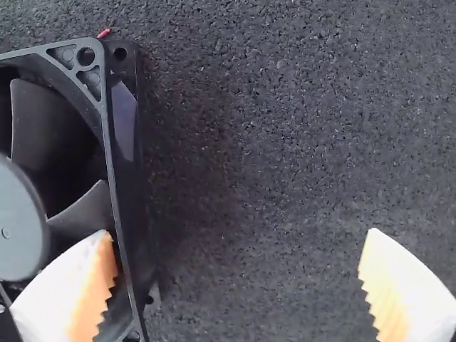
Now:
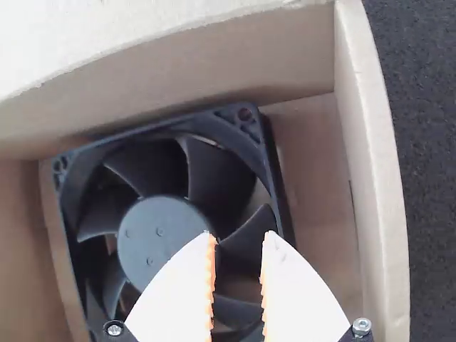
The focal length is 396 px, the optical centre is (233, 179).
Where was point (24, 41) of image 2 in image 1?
out of view
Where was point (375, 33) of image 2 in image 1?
out of view
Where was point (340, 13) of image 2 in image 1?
out of view
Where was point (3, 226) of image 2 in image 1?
out of view
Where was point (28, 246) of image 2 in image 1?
out of view
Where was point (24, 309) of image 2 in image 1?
out of view
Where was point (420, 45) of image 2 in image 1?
out of view
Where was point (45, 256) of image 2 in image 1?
out of view
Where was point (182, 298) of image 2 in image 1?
out of view
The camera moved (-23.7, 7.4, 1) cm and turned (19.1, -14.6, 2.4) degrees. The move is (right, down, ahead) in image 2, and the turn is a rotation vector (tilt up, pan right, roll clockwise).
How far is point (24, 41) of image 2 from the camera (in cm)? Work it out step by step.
Match in image 1: out of view, so can't triangulate
Estimated depth ≈ 9.1 cm
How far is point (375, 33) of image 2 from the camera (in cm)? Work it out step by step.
Match in image 1: out of view, so can't triangulate
Estimated depth ≈ 15.5 cm
